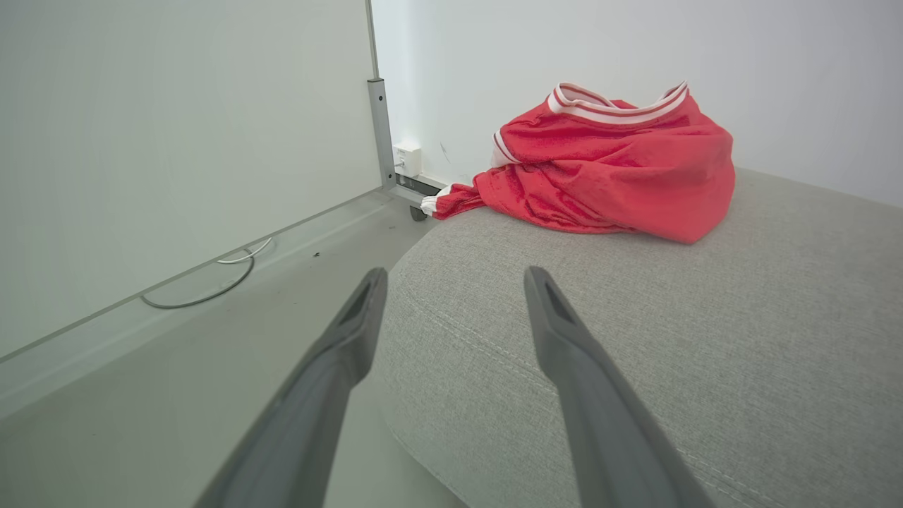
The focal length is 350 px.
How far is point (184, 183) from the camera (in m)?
0.66
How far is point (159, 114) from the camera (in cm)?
58.8
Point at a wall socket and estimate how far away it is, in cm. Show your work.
Location: (409, 168)
Edges: (406, 142), (409, 176)
Apparent size = √((409 - 406)² + (176 - 142)²) = 34 px
Physical size ≈ 10.6 cm
Depth = focal length · physical size / apparent size = 350 · 10.6 / 34 = 109.1 cm
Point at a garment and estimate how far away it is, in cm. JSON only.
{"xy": [609, 166], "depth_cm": 30.5}
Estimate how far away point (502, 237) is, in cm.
34.6
